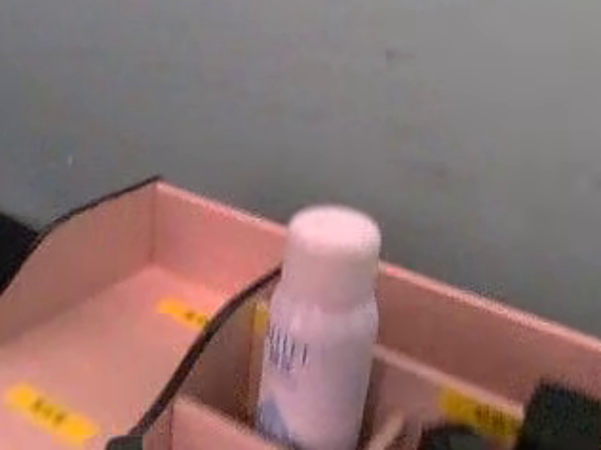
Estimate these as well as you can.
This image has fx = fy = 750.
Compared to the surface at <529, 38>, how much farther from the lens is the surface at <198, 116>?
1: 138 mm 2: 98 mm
1

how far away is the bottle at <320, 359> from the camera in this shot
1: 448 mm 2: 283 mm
2

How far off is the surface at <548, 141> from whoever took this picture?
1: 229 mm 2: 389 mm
2

